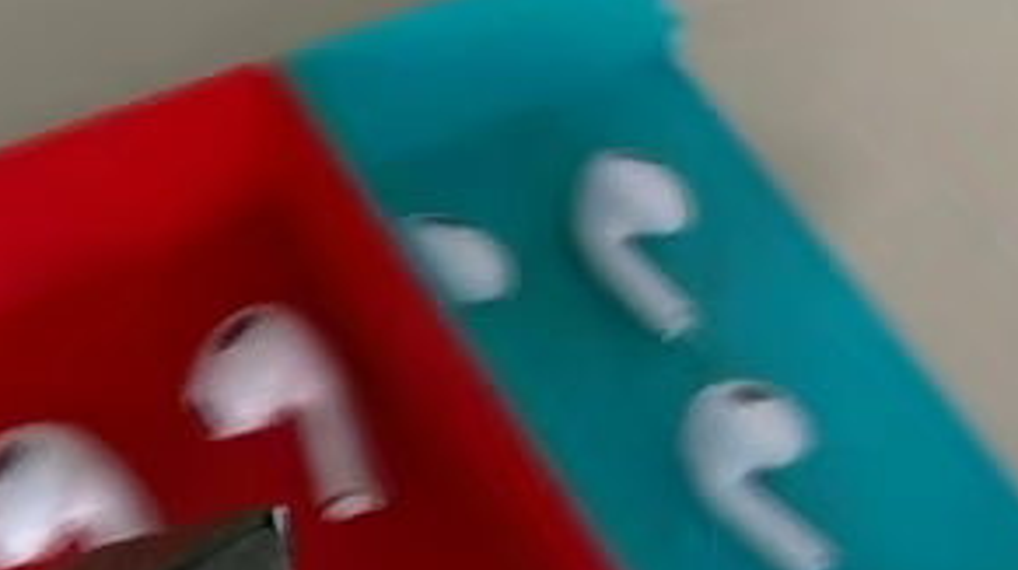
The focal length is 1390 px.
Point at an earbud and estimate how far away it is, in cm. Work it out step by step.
Position in the image: (743, 431)
Opposite edges: (737, 382), (773, 568)
Span in the image = √((773 − 737)² + (568 − 382)²) = 189 px
True span ≈ 3.1 cm
Depth = focal length × true span ÷ span in the image = 1390 × 3.1 ÷ 189 = 22.8 cm
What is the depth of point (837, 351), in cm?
24.9
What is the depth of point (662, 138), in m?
0.257
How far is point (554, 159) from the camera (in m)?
0.249
